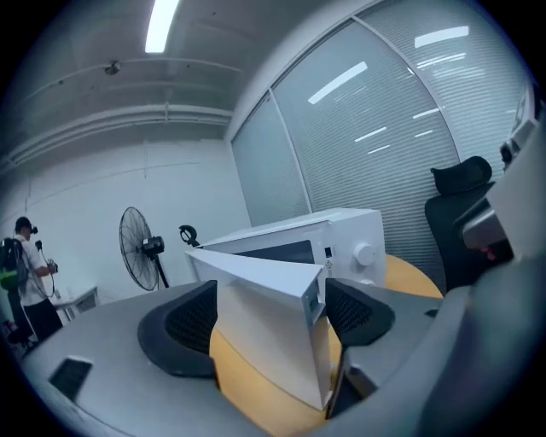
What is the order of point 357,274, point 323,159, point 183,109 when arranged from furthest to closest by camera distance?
1. point 183,109
2. point 323,159
3. point 357,274

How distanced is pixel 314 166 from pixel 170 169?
1951mm

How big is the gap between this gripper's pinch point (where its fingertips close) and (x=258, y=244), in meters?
0.175

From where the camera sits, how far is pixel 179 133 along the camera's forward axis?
1.636 metres

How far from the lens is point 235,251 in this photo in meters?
0.296

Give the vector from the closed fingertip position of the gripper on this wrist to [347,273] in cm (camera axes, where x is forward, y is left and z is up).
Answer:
(10.0, -12.9, -5.2)

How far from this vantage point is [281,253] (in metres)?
0.272

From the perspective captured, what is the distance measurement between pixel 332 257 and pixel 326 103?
1105 millimetres

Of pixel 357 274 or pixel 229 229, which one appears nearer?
pixel 357 274

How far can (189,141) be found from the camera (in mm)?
1734

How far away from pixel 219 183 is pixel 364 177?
1.905 meters

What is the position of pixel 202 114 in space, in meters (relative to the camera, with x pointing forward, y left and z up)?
(1.504, 1.086, 1.555)

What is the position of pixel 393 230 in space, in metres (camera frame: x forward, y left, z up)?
(0.639, -0.755, -0.089)

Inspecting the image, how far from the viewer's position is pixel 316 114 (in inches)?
32.89

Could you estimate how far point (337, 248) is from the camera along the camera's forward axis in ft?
0.700

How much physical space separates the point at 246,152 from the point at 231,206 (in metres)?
0.839

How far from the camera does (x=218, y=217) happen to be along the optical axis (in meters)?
1.840

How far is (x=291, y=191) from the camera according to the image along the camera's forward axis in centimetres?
121.0

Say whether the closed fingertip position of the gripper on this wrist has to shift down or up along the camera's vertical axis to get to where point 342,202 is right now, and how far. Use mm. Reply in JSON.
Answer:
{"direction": "up", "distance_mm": 158}

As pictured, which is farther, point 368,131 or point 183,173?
point 183,173

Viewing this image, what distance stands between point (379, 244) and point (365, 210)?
0.238 ft

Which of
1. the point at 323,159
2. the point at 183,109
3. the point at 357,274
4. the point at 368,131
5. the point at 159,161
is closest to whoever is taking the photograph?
the point at 357,274

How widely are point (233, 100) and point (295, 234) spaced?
7.979 ft

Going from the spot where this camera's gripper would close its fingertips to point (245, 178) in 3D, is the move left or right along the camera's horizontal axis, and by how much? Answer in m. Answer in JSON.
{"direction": "left", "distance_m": 0.423}

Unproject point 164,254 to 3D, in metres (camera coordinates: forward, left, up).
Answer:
(1.348, 1.435, -0.497)

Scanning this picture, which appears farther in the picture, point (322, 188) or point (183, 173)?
point (183, 173)

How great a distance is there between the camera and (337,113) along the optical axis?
720mm
